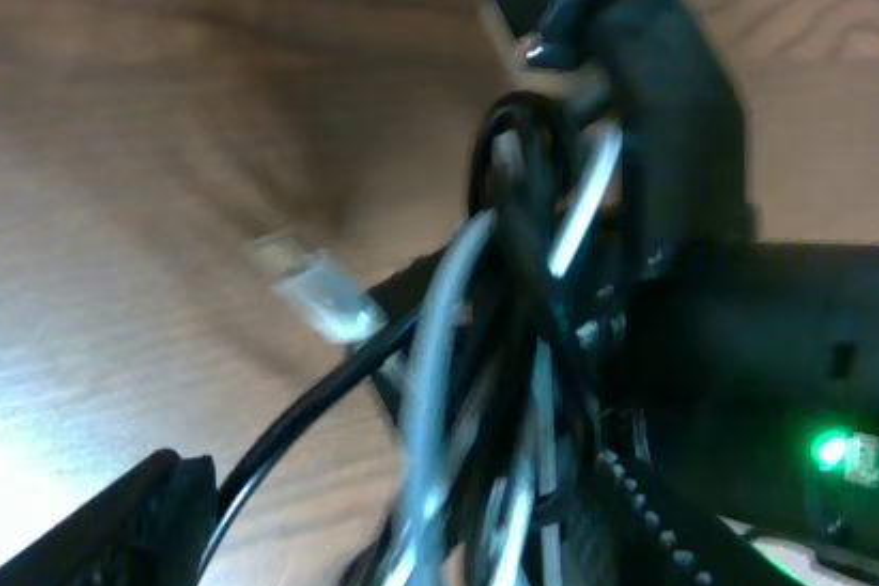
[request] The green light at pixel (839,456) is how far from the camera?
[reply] 0.104 m
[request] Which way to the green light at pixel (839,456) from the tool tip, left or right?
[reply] Right
